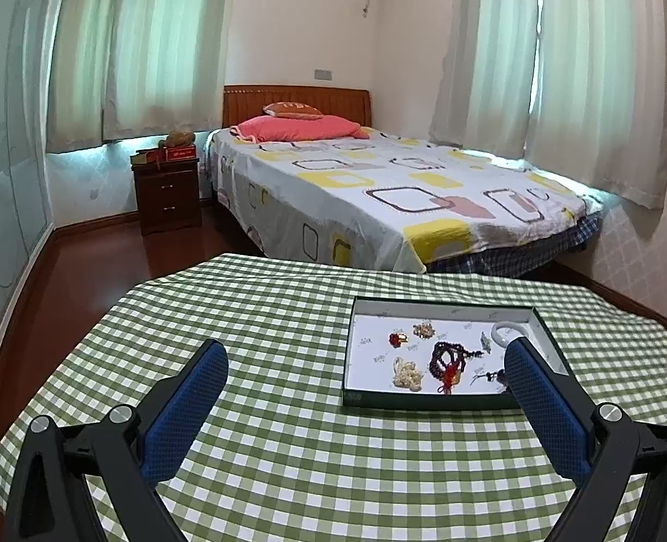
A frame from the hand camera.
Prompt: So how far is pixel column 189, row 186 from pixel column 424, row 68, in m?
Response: 1.946 m

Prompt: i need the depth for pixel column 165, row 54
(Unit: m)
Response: 1.775 m

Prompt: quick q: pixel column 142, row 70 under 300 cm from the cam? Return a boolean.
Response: True

